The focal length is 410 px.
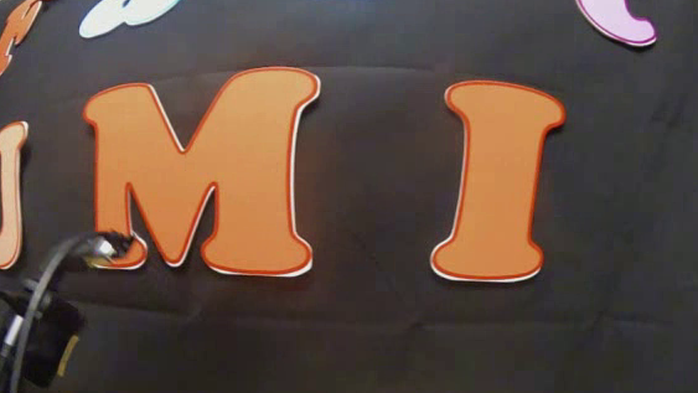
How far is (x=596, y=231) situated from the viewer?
496 millimetres

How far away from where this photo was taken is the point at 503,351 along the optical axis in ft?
1.688

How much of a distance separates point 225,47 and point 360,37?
0.177 metres

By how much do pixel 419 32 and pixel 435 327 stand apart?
46.0 cm

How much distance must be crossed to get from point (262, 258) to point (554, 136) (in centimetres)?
43.1

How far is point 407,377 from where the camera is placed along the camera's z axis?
1.715 feet

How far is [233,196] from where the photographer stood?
48.6cm

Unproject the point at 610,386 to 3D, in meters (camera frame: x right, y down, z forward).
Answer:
(0.459, 0.345, 0.503)

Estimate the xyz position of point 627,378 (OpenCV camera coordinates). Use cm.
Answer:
(49.3, 32.9, 49.8)

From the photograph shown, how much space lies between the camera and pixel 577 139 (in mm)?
489

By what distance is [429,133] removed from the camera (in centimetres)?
48.9

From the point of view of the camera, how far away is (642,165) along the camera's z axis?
487mm

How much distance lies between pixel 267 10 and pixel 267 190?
0.957 ft

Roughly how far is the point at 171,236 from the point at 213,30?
1.078 feet

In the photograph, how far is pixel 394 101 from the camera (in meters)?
0.487

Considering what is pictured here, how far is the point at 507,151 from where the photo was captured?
1.604ft

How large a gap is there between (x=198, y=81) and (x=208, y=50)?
0.055 meters

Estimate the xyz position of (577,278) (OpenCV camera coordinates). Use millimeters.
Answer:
(334, 119, 502)
